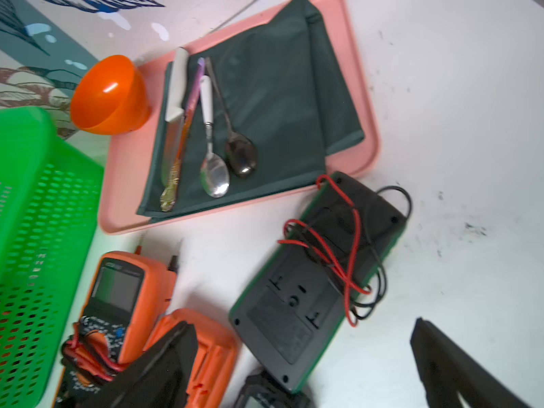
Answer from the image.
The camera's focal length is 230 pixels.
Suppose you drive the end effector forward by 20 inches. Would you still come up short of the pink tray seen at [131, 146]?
No.
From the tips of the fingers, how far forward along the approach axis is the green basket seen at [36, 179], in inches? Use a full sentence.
For the fingertips to be even with the green basket seen at [36, 179], the arm must advance 6.3 inches.
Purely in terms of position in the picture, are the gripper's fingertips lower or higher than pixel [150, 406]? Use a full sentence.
In the picture, the gripper's fingertips appear higher than pixel [150, 406].
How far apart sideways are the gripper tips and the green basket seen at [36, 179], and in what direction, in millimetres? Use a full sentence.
The lateral shift required before the jaws line up with the green basket seen at [36, 179] is 282 millimetres left.
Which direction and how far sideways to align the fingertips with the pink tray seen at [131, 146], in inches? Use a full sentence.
The lateral shift required before the jaws line up with the pink tray seen at [131, 146] is 10.3 inches left.
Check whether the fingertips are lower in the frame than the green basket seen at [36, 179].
Yes.
